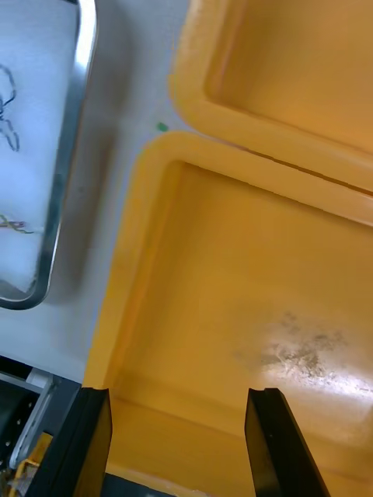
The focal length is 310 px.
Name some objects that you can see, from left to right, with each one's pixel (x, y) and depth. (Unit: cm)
1. metal tray: [12, 298]; 26.2 cm
2. green debris piece: [162, 126]; 21.9 cm
3. yellow plastic tray: [234, 270]; 25.2 cm
4. yellow plastic tray: [291, 81]; 19.5 cm

